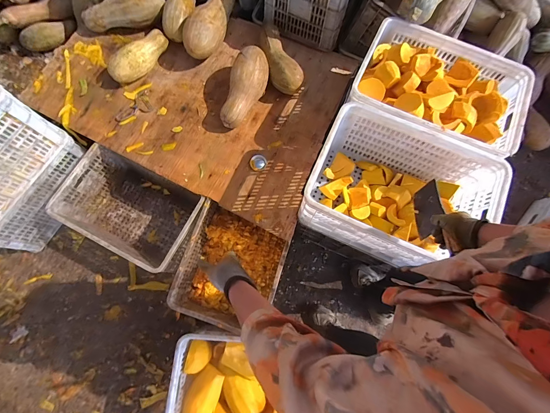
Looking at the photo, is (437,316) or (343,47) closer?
(437,316)

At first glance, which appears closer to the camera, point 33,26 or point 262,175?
point 262,175

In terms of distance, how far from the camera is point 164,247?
129.5cm

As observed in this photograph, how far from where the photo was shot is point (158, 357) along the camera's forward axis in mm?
1180

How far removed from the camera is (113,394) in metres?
1.144

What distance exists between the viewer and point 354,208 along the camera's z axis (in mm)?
1027

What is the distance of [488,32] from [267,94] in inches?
48.89

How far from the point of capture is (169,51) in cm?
118.9

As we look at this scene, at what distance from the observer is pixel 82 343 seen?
119.1cm

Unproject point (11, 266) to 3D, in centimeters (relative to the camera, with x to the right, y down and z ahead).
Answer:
(-116.3, 26.6, 127.1)

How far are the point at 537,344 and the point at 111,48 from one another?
1558 millimetres

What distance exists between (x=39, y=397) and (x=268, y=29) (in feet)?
5.700

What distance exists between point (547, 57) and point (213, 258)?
1.915m

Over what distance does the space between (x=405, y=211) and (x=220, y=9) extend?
42.00 inches

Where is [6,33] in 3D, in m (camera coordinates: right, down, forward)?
(-1.328, -0.858, 1.425)

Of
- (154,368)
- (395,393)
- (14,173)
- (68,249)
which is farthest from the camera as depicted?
(68,249)

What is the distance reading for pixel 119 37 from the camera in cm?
123.1

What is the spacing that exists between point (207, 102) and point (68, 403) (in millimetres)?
1322

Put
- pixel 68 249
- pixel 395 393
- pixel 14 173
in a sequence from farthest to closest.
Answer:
pixel 68 249 → pixel 14 173 → pixel 395 393

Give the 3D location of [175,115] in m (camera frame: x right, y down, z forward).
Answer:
(-0.402, -0.368, 1.168)

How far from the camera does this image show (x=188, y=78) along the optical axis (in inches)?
47.94

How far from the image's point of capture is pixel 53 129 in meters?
1.073
